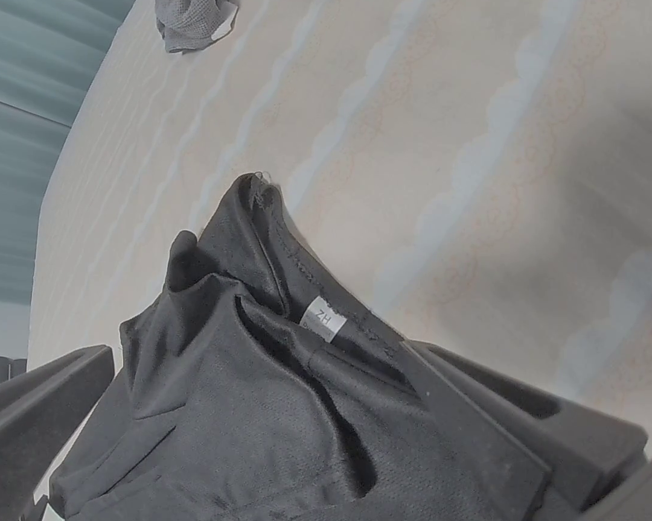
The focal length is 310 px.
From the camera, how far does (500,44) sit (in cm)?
11.8

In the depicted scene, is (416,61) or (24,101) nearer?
(416,61)

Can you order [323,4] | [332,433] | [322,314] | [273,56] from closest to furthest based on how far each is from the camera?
[332,433], [322,314], [323,4], [273,56]

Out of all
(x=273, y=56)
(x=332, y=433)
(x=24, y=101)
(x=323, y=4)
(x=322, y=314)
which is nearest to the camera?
(x=332, y=433)

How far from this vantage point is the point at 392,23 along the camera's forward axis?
150 millimetres

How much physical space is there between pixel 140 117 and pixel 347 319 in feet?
1.345

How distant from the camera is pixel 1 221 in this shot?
124.3 cm

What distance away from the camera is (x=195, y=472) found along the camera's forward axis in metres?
0.166

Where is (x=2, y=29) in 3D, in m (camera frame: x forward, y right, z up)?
(0.594, -1.285, 0.901)

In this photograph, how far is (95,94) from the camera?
70.8 centimetres

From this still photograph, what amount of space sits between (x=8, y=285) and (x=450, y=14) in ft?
9.428

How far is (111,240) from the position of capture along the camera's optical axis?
34.8 cm

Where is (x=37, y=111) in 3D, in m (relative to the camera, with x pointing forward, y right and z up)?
(0.950, -1.341, 0.656)

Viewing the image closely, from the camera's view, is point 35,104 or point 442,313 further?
point 35,104

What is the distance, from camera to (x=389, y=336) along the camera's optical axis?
0.139m

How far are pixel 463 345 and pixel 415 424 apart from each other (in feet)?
0.113

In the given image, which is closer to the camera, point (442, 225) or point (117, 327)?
point (442, 225)

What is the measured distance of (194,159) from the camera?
0.251 metres

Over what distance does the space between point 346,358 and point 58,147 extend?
178.3cm

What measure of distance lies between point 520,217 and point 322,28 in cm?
17.3

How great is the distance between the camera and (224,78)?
241 mm

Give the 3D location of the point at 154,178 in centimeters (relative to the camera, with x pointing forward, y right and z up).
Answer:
(29.4, -18.2, 8.4)

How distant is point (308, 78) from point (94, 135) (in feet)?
2.157
